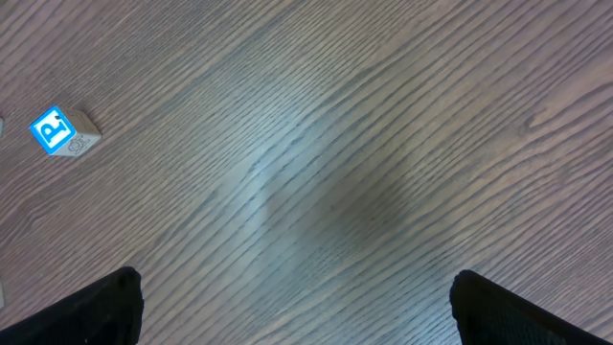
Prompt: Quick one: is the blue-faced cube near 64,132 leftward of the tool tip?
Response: Yes

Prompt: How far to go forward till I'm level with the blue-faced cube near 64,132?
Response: 0.166 m

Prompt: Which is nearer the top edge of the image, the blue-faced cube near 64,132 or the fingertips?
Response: The blue-faced cube near 64,132

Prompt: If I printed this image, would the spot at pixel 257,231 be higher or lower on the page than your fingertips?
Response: Higher

